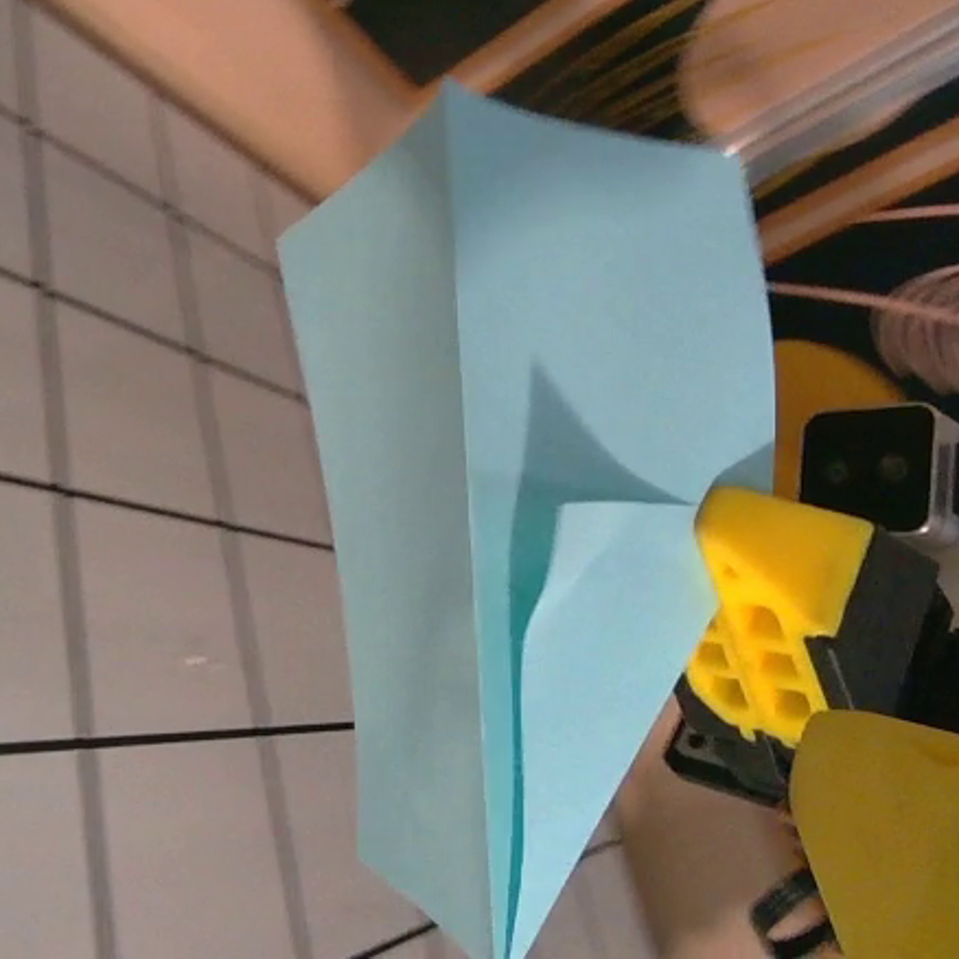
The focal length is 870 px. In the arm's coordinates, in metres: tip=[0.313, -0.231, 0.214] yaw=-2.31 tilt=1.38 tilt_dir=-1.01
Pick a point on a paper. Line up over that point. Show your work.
Paper: at (533, 303)
Where the gripper would land: left of the image
Error right in the image ≈ 0.047 m
Error up in the image ≈ 0.120 m
Image right, in the arm's axes = (cos(yaw), sin(yaw)) = (cos(-2.31), sin(-2.31)) = (-0.674, -0.739)
Image up, in the arm's axes = (-sin(yaw), cos(yaw)) = (0.739, -0.674)
Move = error right × image right + error up × image up = 0.047 × (-0.674, -0.739) + 0.120 × (0.739, -0.674) = (0.057, -0.116) m
New position = tip + move = (0.313, -0.231) + (0.057, -0.116) = (0.370, -0.347) m
Length of the move = √(0.057² + (-0.116)²) = 0.129 m
Lined up already (within 0.02 m)? 0.129 ≥ 0.02, so no
